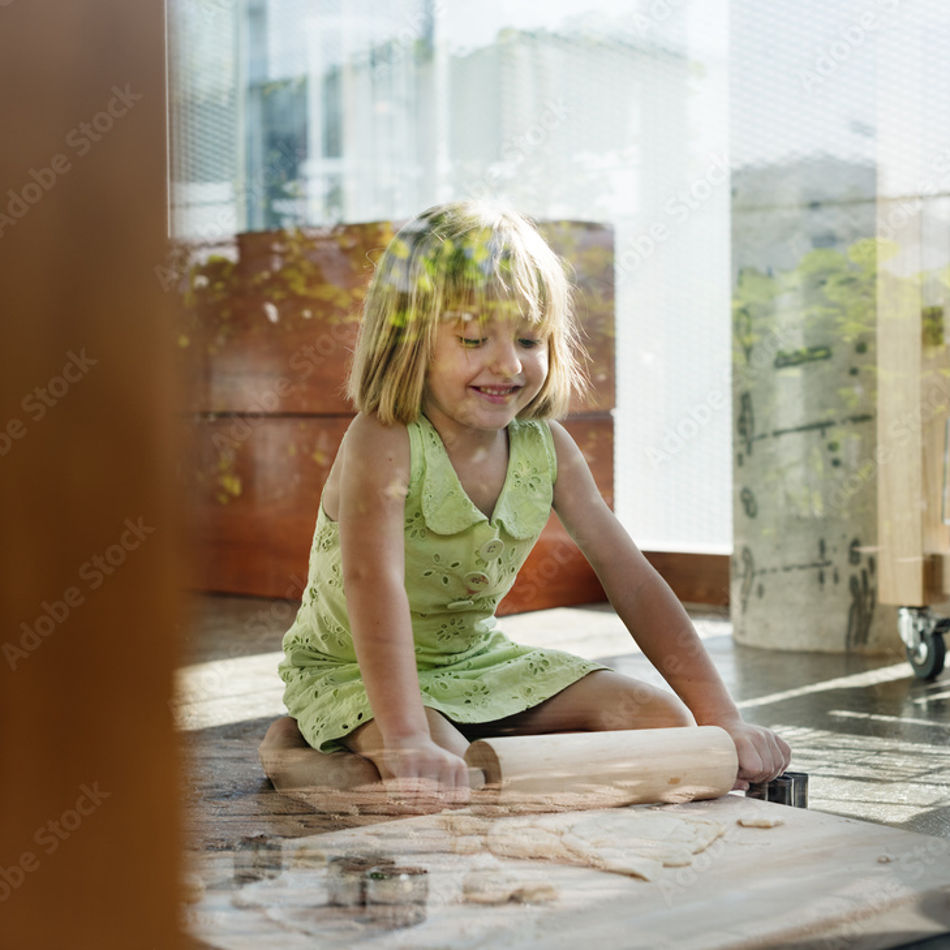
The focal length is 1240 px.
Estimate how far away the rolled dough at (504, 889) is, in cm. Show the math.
Edges: (462, 892), (558, 892)
True span across the line of sight: about 6.0 cm
Apparent span = 558 - 462 = 96 px
Distance = focal length * true span / apparent span = 1240 * 6.0 / 96 = 77.5 cm
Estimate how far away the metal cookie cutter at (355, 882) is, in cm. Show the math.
Edges: (328, 865), (392, 865)
True span across the line of sight: about 4.1 cm
Apparent span = 392 - 328 = 64 px
Distance = focal length * true span / apparent span = 1240 * 4.1 / 64 = 79.4 cm
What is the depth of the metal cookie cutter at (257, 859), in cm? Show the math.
Edges: (257, 834), (257, 881)
True span across the line of sight: about 3.0 cm
Apparent span = 881 - 834 = 47 px
Distance = focal length * true span / apparent span = 1240 * 3.0 / 47 = 79.1 cm
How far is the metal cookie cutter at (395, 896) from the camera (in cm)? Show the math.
Edges: (362, 896), (427, 896)
True span across the line of sight: about 4.1 cm
Apparent span = 427 - 362 = 65 px
Distance = focal length * true span / apparent span = 1240 * 4.1 / 65 = 78.2 cm
